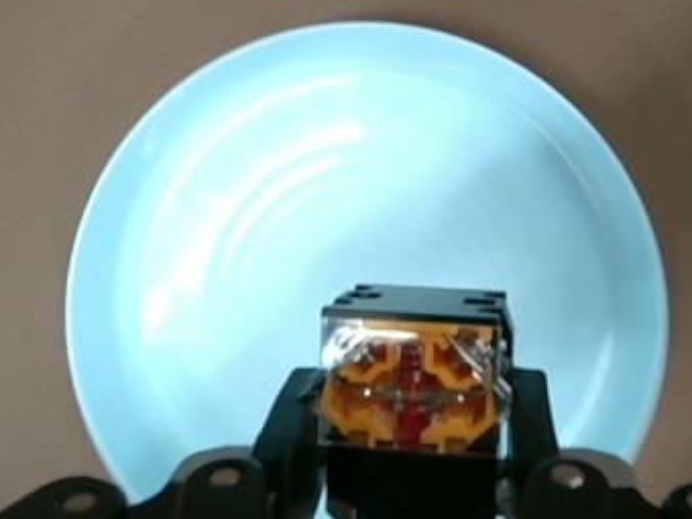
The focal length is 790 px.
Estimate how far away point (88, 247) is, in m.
0.247
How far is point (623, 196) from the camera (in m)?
0.248
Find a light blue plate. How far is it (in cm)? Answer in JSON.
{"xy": [328, 159], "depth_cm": 25.3}
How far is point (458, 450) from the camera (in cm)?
14.0
